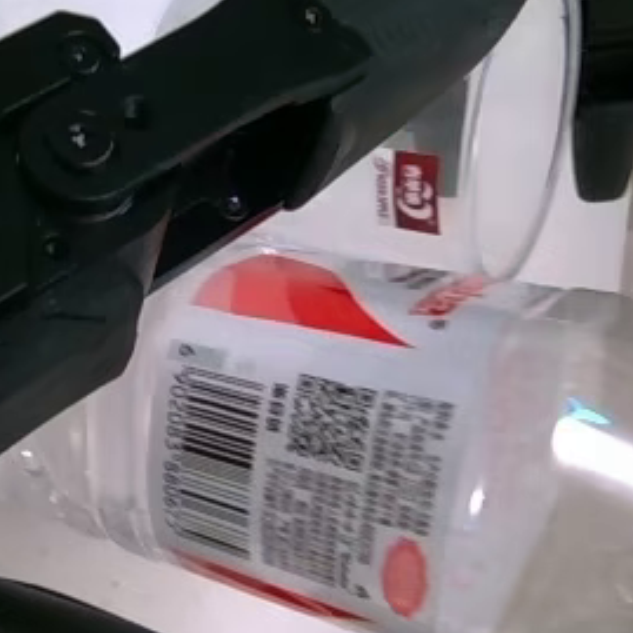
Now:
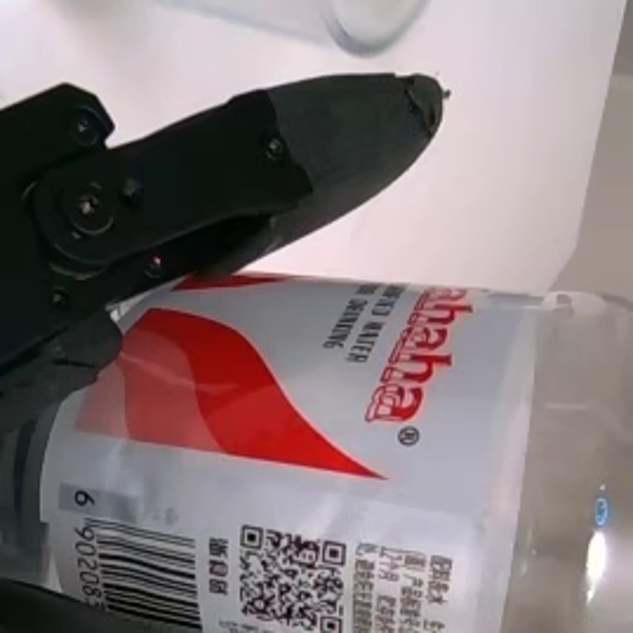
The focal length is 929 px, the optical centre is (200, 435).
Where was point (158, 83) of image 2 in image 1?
hidden
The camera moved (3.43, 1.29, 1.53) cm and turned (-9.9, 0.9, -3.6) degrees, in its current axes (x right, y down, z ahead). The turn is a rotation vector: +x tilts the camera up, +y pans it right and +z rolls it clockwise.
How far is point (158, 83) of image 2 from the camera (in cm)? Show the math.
In image 1: hidden, so can't triangulate
Estimated depth ≈ 26.3 cm
